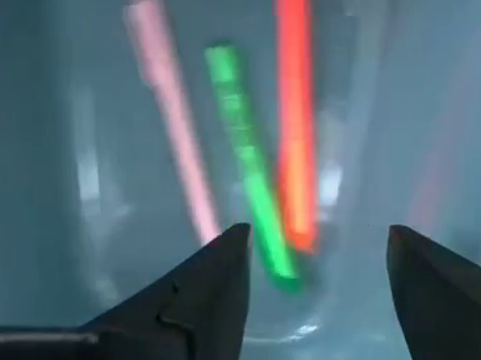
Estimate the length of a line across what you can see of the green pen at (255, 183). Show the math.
Actual size ≈ 13.6 cm
Edge pixels: (218, 44), (282, 283)
Size in the image = √((282 - 218)² + (283 - 44)²) = 247 px
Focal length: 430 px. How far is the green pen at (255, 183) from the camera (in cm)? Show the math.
Distance = focal length · actual size / size in the image = 430 · 13.6 / 247 = 23.7 cm
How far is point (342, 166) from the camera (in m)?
0.226
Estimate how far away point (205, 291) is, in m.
0.069
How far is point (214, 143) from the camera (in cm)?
22.3
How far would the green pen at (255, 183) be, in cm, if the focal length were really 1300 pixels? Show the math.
Distance = focal length · actual size / size in the image = 1300 · 13.6 / 247 = 71.6 cm
